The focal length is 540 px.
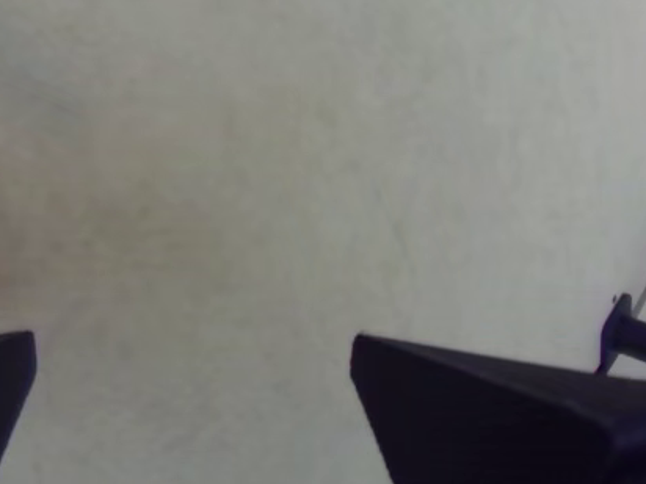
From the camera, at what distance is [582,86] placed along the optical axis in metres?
0.275

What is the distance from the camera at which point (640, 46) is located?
333 millimetres

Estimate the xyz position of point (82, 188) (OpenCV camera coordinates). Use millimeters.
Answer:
(-61, -14, 128)

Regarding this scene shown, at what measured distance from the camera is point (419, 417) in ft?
0.291

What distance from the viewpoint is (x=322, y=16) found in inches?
6.38

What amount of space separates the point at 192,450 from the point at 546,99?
224 millimetres

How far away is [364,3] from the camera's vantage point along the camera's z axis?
172 millimetres

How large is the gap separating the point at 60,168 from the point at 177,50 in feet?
0.149

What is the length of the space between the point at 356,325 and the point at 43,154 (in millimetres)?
123

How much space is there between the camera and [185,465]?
0.542 feet

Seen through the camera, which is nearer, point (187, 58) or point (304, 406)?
point (187, 58)

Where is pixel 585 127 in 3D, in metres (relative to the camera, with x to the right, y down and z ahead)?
(0.155, -0.061, 0.283)

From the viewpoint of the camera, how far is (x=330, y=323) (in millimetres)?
188

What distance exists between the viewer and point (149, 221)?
141mm

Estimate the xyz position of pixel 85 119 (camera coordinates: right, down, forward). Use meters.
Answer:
(-0.059, -0.031, 0.125)

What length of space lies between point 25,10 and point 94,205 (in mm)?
55

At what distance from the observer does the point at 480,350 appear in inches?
9.90

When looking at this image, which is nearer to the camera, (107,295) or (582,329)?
(107,295)

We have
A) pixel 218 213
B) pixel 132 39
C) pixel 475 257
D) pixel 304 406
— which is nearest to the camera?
pixel 132 39

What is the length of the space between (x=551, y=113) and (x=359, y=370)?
0.203 m

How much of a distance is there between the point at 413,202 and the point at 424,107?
0.117 ft

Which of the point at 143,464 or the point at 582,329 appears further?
the point at 582,329

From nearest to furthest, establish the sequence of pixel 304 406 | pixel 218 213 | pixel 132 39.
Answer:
pixel 132 39 → pixel 218 213 → pixel 304 406
